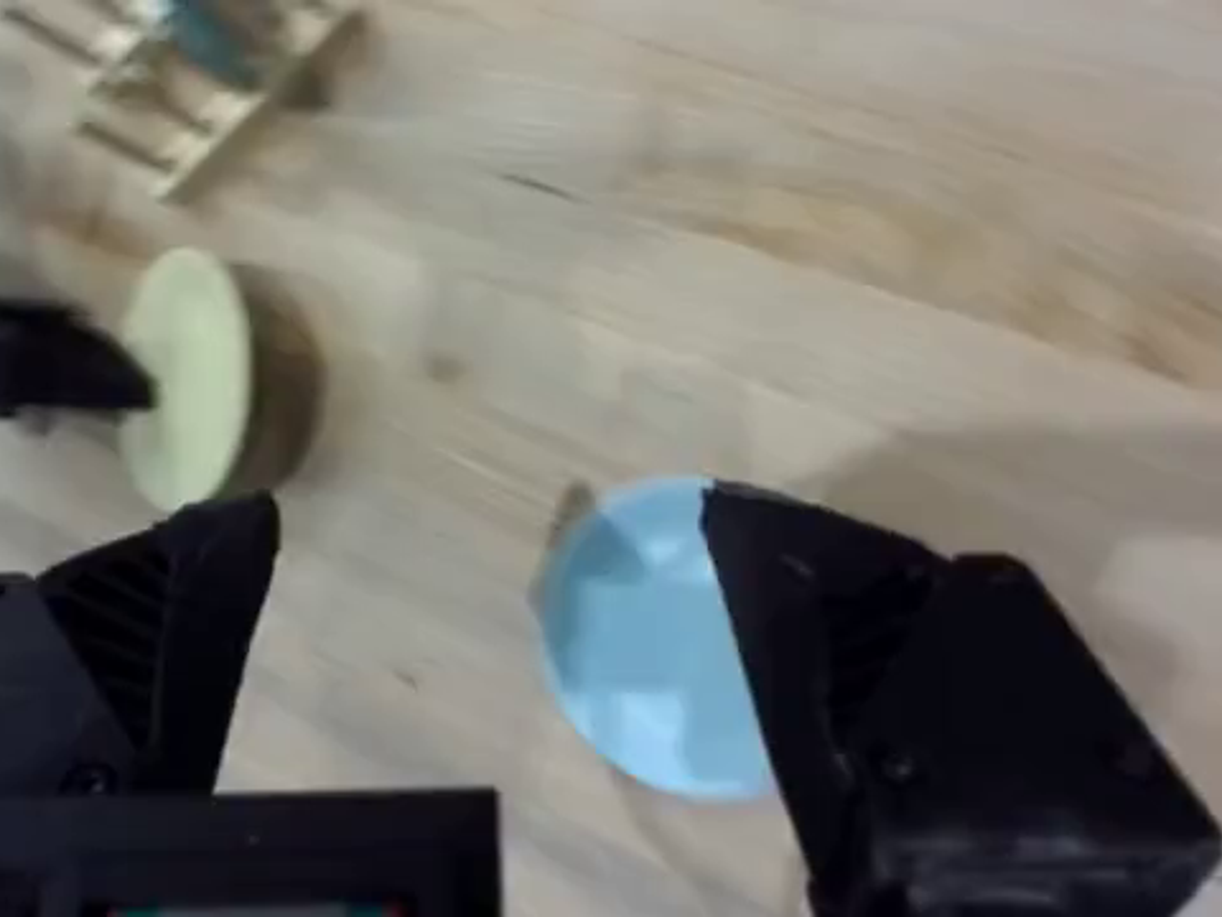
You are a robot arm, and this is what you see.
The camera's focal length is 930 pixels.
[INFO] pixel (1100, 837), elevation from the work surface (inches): 10.4
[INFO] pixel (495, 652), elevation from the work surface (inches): 0.0
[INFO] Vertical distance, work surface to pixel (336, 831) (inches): 11.3
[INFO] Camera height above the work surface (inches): 14.2
